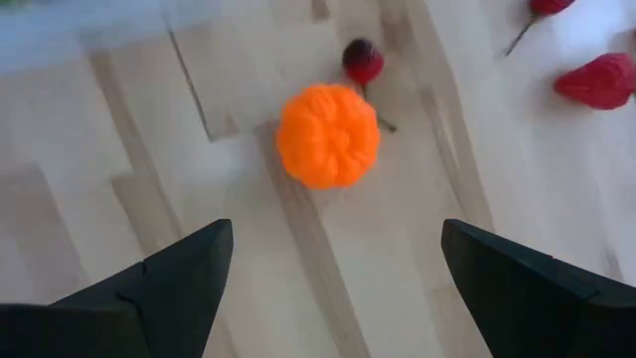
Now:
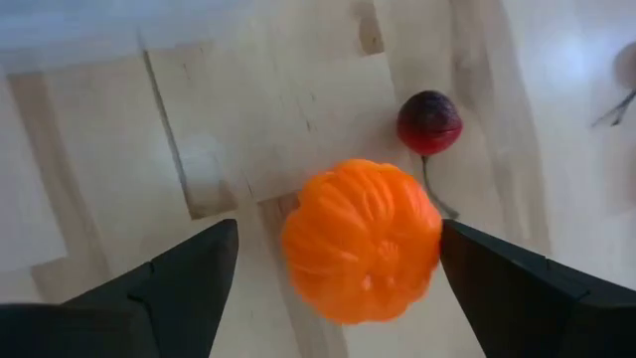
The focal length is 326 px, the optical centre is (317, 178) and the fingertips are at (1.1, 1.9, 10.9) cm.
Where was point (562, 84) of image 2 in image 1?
[468, 28]
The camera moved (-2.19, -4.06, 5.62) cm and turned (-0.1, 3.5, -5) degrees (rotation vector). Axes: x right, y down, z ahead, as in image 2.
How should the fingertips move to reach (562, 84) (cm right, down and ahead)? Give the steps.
In image 1: (468, 28)
Lens distortion: small
Corrected for the turn = (468, 28) rotated by (0.1, -3.5, 5) degrees = (457, 44)
Disparity in x = 457 - 562 = -105 px
Pixels from centre = 457 - 317 = 140 px
Depth = (focal length * move right - pixels from centre * move ahead) / disparity = (326 * (-2.19) - 140 * 5.62) / (-105) = (-713.94 - 786.8) / (-105) = -1500.74 / (-105) = 14.3 cm
Right of the camera ~ 11.0 cm
Down from the camera ~ -4.2 cm
From the fingertips = (right, down, depth) - fingertips = (11.0, -4.2, 14.3) - (1.1, 1.9, 10.9) = (9.9, -6.1, 3.4) cm
Would the fingertips close on that exact spot? no
